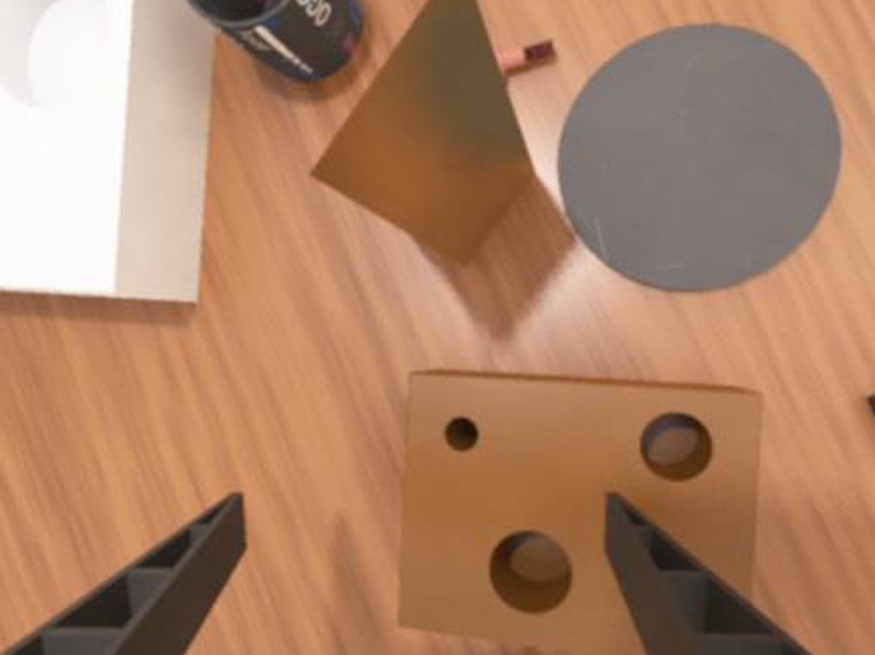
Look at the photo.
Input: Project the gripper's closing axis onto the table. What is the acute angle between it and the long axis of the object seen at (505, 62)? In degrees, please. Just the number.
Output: 11
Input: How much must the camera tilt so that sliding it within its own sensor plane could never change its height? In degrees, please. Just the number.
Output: 13
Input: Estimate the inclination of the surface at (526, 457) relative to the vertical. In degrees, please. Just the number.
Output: 90
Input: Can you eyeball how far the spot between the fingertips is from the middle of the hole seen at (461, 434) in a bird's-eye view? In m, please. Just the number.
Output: 0.02
